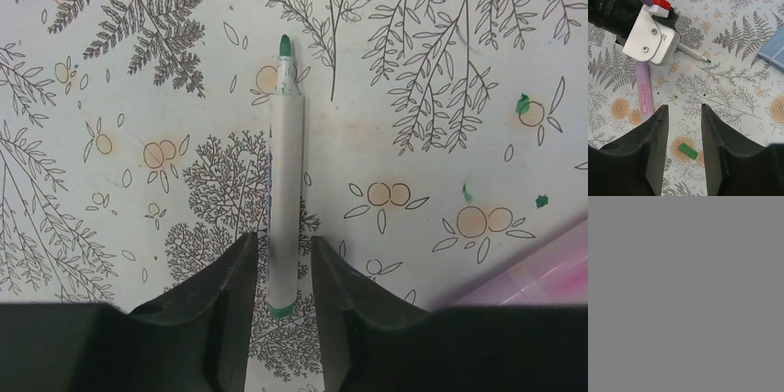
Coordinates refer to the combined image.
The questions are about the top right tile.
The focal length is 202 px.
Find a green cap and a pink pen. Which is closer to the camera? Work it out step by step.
Green cap: pixel (686, 151), depth ≈ 31.8 cm
Pink pen: pixel (643, 94), depth ≈ 35.4 cm
Comparison: 31.8 < 35.4
Answer: green cap
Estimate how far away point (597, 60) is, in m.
0.43
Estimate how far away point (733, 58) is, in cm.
33.9
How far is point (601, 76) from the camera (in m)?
0.42
